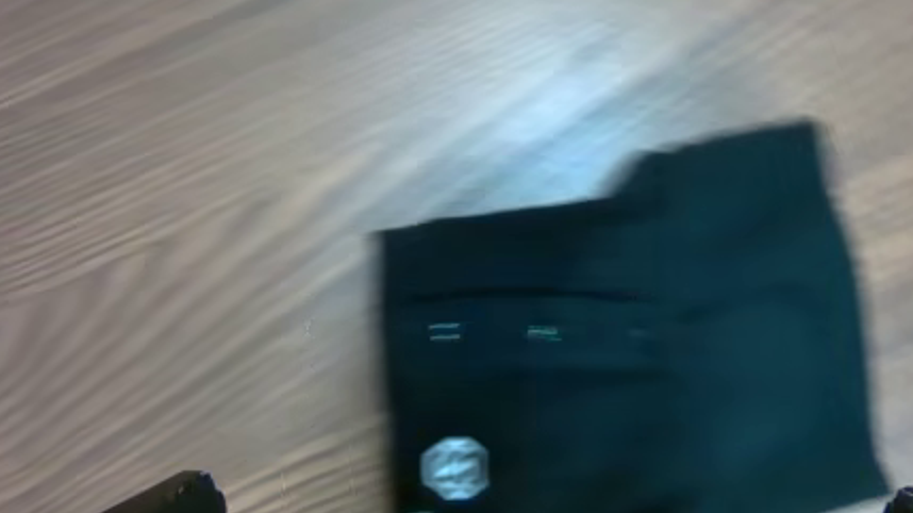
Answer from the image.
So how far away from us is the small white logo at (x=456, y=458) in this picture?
About 0.323 m.
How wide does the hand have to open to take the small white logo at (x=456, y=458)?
About 0.030 m, judging by the image.
